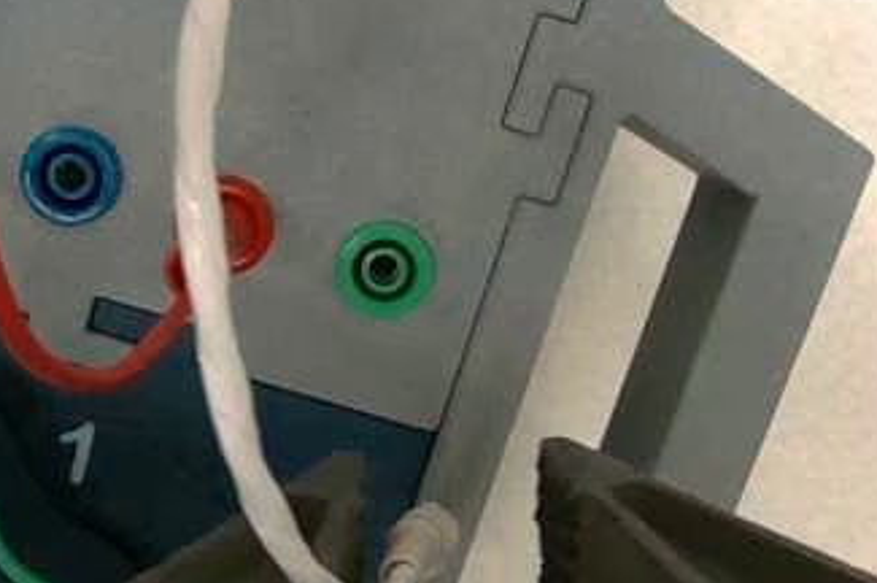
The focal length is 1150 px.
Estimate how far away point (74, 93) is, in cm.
15.9
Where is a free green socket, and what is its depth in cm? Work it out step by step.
Position in the image: (387, 271)
Edges: (335, 269), (435, 269)
Size in pixels = 435 − 335 = 100 px
Physical size ≈ 1.4 cm
Depth = focal length × physical size ÷ size in pixels = 1150 × 1.4 ÷ 100 = 16.1 cm
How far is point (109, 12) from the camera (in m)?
0.157
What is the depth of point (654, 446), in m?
0.173
